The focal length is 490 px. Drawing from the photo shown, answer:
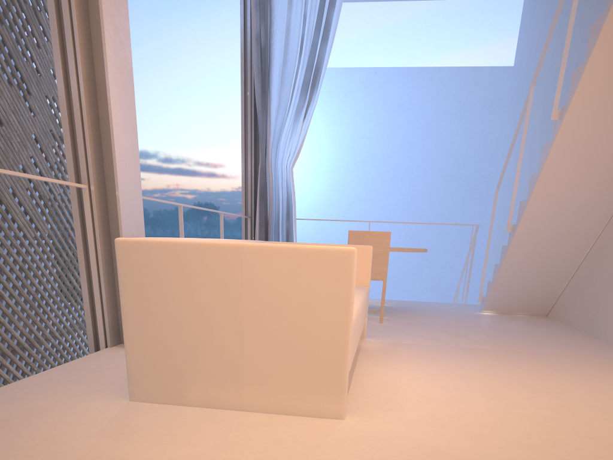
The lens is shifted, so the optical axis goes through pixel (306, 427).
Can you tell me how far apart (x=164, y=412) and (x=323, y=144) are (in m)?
8.90

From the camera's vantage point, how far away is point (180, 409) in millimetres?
1085

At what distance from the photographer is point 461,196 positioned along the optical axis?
27.7 ft

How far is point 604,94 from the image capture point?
1.65 m

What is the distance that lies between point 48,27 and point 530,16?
3.72 metres

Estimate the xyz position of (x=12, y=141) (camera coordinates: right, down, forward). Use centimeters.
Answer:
(-200, -196, 336)

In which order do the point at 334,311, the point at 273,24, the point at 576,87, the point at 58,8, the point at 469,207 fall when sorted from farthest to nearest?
the point at 469,207
the point at 273,24
the point at 576,87
the point at 58,8
the point at 334,311

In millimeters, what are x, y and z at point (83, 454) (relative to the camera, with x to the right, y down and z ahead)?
(-383, 46, 845)

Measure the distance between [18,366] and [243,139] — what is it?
222 cm

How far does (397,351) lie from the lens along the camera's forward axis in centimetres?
175

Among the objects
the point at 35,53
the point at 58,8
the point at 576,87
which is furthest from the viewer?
the point at 35,53

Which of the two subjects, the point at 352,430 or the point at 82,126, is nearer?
the point at 352,430

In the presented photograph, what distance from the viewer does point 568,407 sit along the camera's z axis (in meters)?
1.21

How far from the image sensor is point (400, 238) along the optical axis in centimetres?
882

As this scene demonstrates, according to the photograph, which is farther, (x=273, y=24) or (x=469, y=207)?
(x=469, y=207)

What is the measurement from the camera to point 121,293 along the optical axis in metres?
1.04

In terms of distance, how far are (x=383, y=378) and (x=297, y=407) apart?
42 cm

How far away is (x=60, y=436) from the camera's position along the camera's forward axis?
0.92 metres

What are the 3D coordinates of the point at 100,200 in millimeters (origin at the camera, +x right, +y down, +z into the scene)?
(-630, -697, 1508)

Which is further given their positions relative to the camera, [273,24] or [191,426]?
[273,24]

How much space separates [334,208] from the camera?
8.82m

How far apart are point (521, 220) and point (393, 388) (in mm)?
1415

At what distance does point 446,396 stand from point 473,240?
2476 millimetres
